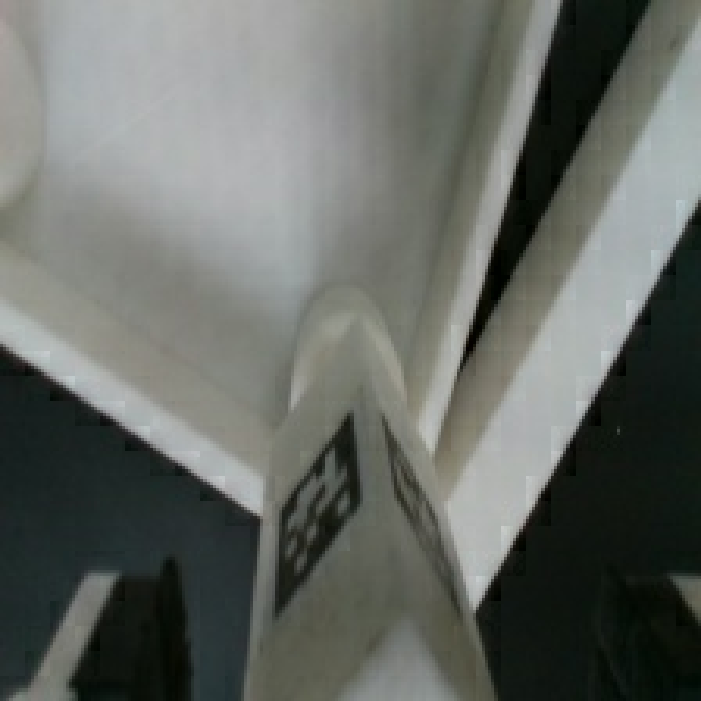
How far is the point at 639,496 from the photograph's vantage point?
0.596ft

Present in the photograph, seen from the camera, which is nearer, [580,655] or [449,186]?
[449,186]

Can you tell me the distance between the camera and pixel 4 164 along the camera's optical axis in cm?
13.5

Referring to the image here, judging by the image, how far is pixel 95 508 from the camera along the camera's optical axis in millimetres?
164

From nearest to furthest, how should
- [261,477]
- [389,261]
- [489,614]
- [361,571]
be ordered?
1. [361,571]
2. [261,477]
3. [389,261]
4. [489,614]

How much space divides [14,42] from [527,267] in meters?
0.158

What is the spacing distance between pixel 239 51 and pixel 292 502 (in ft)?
0.274

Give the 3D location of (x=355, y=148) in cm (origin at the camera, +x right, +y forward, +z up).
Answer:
(0.0, 15.4, 3.4)

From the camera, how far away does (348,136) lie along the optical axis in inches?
6.03

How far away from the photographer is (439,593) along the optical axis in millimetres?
83

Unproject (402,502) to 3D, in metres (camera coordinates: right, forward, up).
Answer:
(0.008, 0.086, -0.015)

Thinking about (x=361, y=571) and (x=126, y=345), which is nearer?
(x=361, y=571)

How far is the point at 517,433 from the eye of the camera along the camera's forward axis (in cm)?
14.3

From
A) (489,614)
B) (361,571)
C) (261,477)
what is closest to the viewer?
(361,571)

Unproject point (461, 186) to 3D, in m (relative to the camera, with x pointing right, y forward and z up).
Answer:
(0.033, 0.152, 0.027)

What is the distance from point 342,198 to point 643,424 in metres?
0.117

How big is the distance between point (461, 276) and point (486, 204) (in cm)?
1.2

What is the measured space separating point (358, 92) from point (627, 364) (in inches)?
4.25

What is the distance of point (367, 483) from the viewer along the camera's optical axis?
0.087m

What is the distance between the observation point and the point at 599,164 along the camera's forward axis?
147 mm

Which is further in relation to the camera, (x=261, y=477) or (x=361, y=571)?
(x=261, y=477)

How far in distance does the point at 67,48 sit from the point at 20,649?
0.375 ft

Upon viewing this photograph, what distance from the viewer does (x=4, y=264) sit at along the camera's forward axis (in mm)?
138
